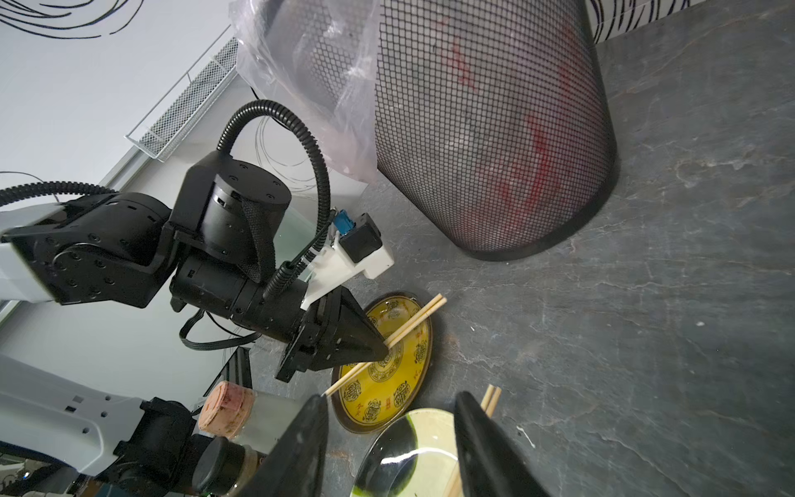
Operator: Fingertip proximity: the packaging @ 296,37 or the yellow patterned dish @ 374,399? Return JSON.
Robot: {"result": "packaging"}
Operator: Which direction and how far sideways to align the fingertips with the stick @ 398,335 in cm? Return JSON. Count right as positive.
Robot: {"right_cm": 0.8}
Operator: How far forward along the gripper's axis does the stick @ 398,335 sit relative to the gripper's fingertips in cm? Return JSON.
Robot: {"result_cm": 16.0}
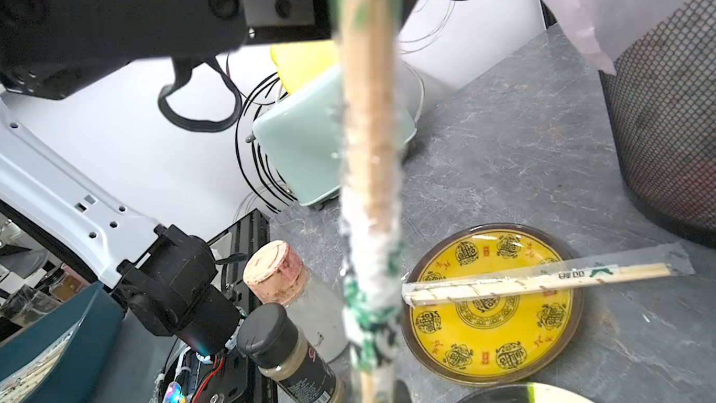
Operator: Which direction and how far sideways to align the fingertips with the yellow patterned plate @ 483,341 in cm? Return JSON. Count right as positive.
Robot: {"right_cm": 8.5}
Operator: How far forward along the gripper's axis does the yellow patterned plate sit relative to the gripper's fingertips in cm? Return JSON.
Robot: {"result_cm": 14.1}
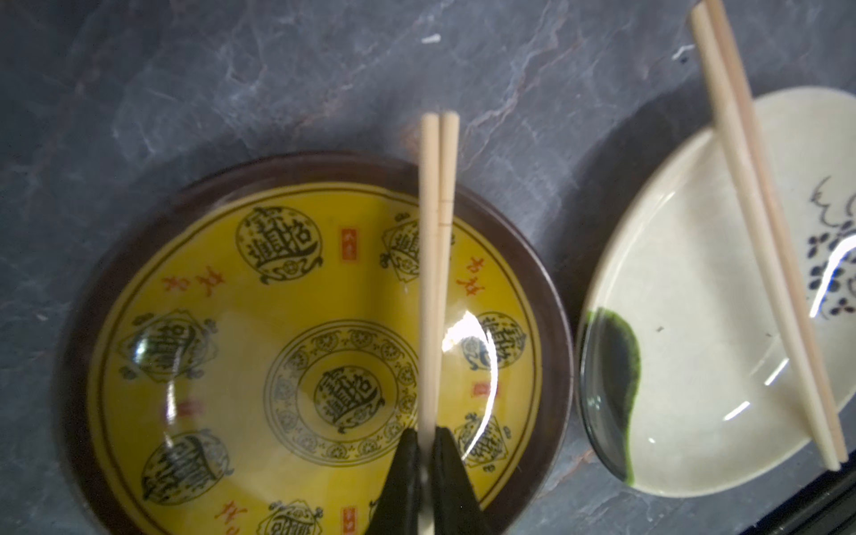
Operator: Which direction and how far sideways to align the fingertips with the yellow patterned plate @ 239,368 in cm? Return JSON. Use signs: + is right.
Robot: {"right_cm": -5.9}
Operator: How far forward along the gripper's axis does the yellow patterned plate sit relative to the gripper's fingertips in cm? Return JSON.
Robot: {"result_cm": 0.9}
